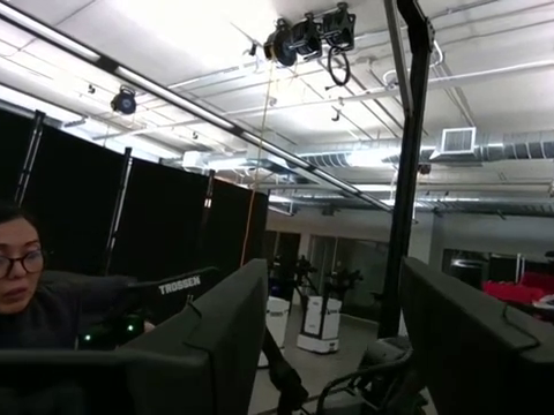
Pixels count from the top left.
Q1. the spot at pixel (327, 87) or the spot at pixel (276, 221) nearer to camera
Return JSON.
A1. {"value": "spot at pixel (327, 87)"}

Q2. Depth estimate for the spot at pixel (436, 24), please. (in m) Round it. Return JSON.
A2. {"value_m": 2.7}

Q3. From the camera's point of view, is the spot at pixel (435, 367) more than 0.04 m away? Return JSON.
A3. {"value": true}

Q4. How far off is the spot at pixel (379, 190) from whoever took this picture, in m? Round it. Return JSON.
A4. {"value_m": 5.3}

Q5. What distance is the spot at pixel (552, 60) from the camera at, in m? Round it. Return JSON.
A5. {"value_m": 2.8}

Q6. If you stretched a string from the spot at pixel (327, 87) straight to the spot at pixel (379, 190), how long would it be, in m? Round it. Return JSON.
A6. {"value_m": 2.3}

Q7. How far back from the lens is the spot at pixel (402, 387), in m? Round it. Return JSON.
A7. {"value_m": 0.4}

